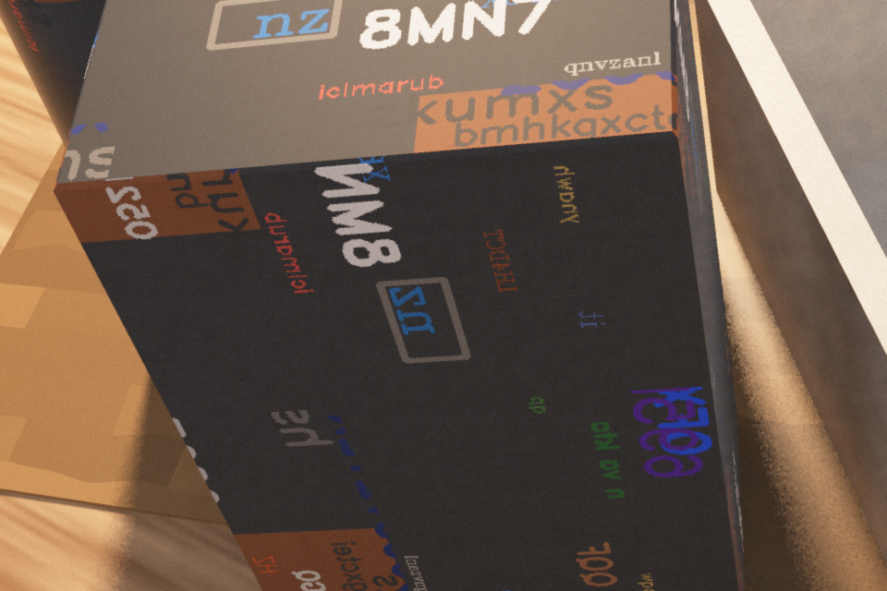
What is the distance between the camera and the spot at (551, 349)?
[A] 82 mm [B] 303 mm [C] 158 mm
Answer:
B
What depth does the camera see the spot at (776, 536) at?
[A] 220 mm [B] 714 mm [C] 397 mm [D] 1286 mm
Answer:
C
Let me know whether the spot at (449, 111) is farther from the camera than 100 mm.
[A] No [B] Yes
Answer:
B
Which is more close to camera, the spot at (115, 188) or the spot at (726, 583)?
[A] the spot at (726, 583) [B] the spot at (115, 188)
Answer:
B
